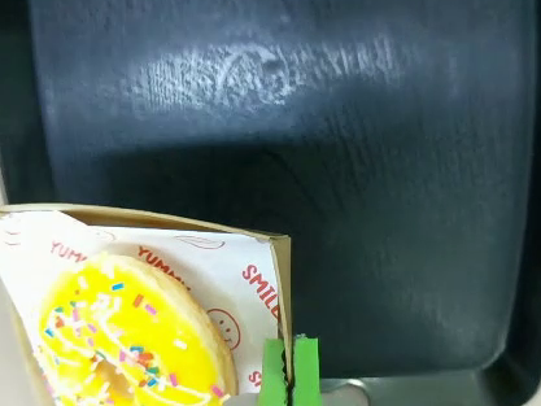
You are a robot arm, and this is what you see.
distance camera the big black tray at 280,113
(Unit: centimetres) 21.5 cm
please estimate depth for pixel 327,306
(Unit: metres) 0.244 m
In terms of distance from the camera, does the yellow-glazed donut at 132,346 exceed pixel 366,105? no
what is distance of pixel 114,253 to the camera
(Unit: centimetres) 14.5 cm
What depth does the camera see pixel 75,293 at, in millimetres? 145 mm
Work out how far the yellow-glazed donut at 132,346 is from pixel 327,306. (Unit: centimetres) 12.5 cm
